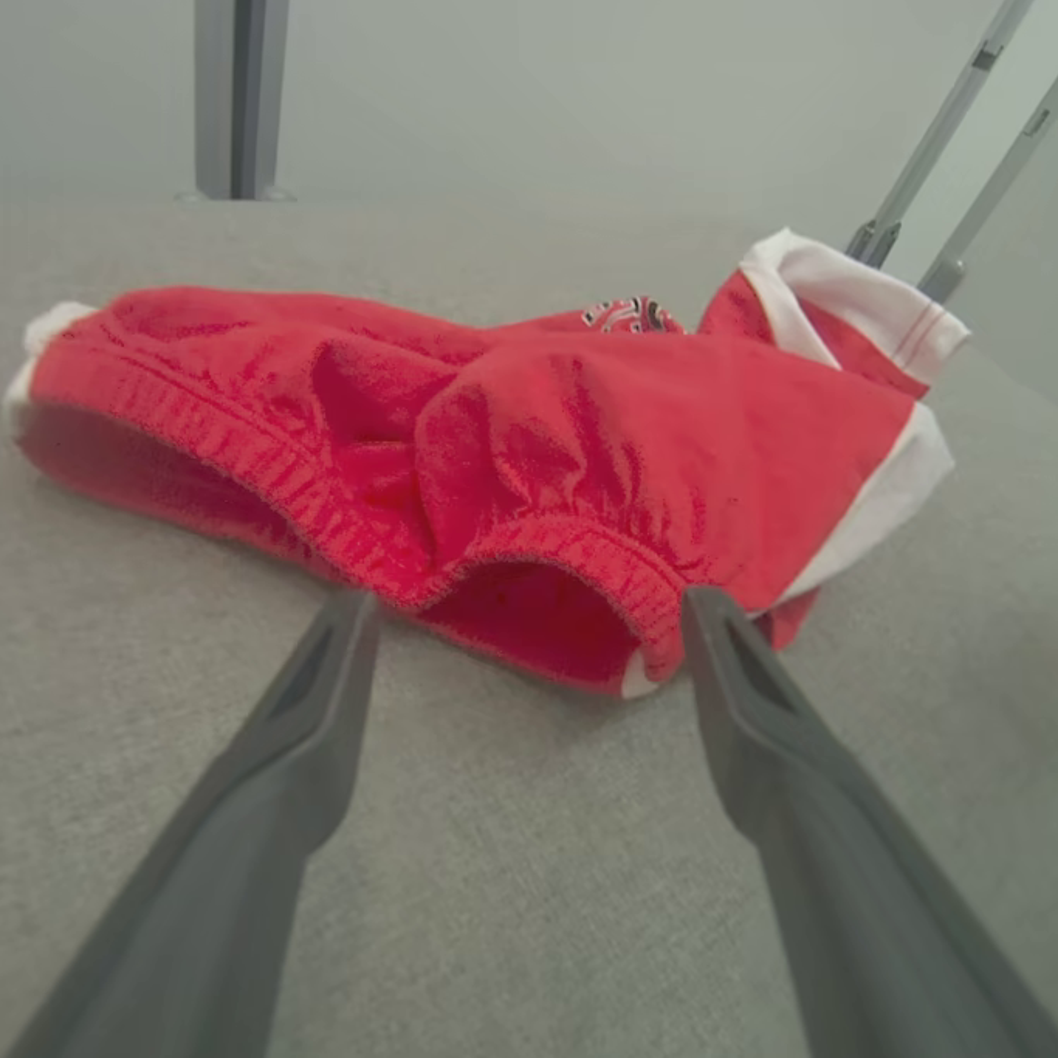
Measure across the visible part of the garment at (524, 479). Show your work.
True span ≈ 21.6 cm
Endpoints: (144, 514), (943, 442)
Span in pixels = √((943 − 144)² + (514 − 442)²) = 802 px
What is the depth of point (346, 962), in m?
0.151
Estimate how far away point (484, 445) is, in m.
0.188
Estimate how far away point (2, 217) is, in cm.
30.4
